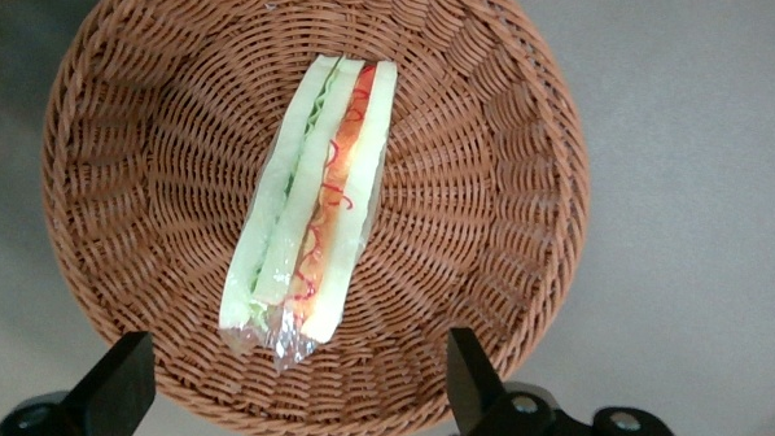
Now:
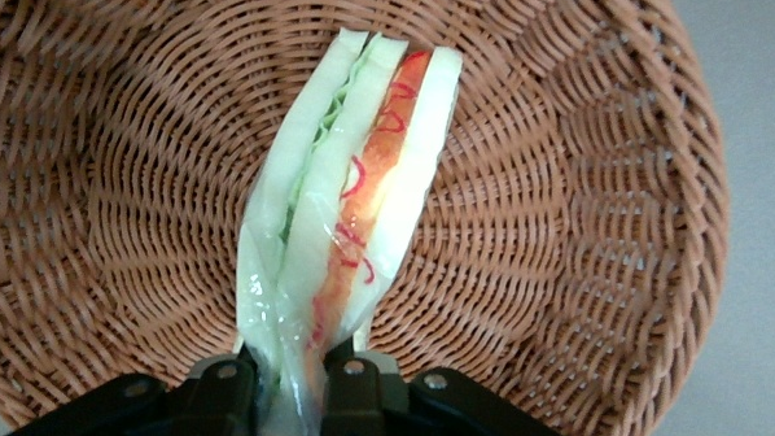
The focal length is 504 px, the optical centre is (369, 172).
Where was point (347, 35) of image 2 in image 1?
[323, 59]
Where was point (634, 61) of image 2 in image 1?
[515, 64]
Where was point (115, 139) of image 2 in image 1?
[167, 136]
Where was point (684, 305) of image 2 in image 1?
[562, 229]
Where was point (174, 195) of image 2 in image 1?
[210, 174]
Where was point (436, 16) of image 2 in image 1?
[389, 37]
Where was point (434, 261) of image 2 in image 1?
[398, 212]
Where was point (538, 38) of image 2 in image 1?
[459, 50]
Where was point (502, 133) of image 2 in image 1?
[440, 117]
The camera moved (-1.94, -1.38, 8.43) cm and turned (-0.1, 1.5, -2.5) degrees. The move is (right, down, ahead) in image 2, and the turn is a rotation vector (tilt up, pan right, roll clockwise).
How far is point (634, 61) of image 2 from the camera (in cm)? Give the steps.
Same point in image 1: (515, 64)
Lens distortion: small
With the camera's turn undone = (515, 64) rotated by (0.1, -1.5, 2.5) degrees = (505, 70)
Parallax in x = 505 - 634 = -129 px
Pixels from centre = 505 - 369 = 136 px
Depth = (focal length * move right - pixels from centre * move ahead) / parallax = (504 * (-1.94) - 136 * 8.43) / (-129) = (-977.76 - 1146.48) / (-129) = -2124.24 / (-129) = 16.5 cm
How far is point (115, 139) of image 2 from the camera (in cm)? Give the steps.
Same point in image 1: (167, 136)
Lens distortion: small
With the camera's turn undone = (167, 136) rotated by (0.1, -1.5, 2.5) degrees = (153, 126)
Parallax in x = 153 - 115 = 38 px
Pixels from centre = 153 - 369 = -216 px
Depth = (focal length * move right - pixels from centre * move ahead) / parallax = (504 * (-1.94) - (-216) * 8.43) / 38 = (-977.76 - (-1820.88)) / 38 = 843.12 / 38 = 22.2 cm
